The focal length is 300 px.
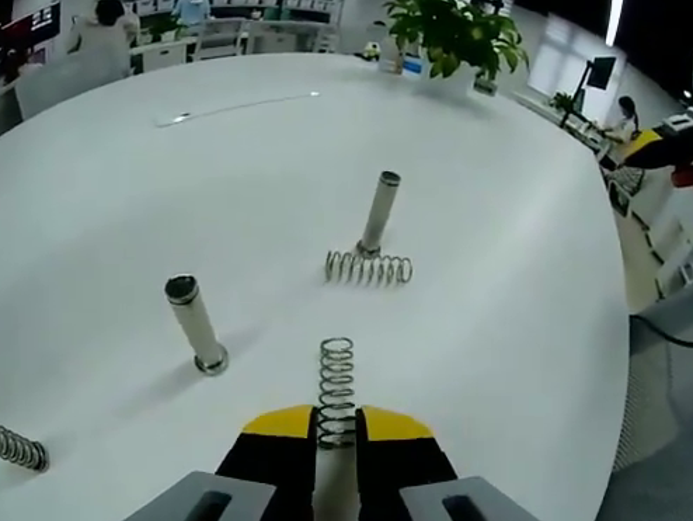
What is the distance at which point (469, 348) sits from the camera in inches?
6.14

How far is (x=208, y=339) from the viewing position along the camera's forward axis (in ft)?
0.34

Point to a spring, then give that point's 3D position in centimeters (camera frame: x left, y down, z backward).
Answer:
[337,377], at (0.4, 5.5, -13.2)

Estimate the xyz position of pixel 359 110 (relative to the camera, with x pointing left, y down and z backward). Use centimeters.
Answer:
(-2.2, -24.2, -43.5)

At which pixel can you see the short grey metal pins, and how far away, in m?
[197, 326], 0.095 m

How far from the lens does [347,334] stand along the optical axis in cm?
15.0

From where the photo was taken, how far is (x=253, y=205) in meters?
0.21

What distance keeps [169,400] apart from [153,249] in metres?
0.10

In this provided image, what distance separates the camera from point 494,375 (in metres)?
0.14

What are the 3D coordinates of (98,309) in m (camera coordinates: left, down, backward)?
(0.144, 0.027, -0.126)

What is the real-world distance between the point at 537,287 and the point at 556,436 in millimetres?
124

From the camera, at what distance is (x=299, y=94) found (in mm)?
458

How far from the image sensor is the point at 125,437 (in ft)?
0.28

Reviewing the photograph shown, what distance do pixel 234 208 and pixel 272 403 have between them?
0.473ft

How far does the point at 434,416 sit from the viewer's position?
0.12 metres

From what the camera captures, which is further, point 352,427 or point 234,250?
point 234,250

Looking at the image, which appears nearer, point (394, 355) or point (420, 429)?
point (420, 429)

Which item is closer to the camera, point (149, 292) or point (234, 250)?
point (149, 292)

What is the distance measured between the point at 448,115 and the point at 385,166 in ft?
1.19
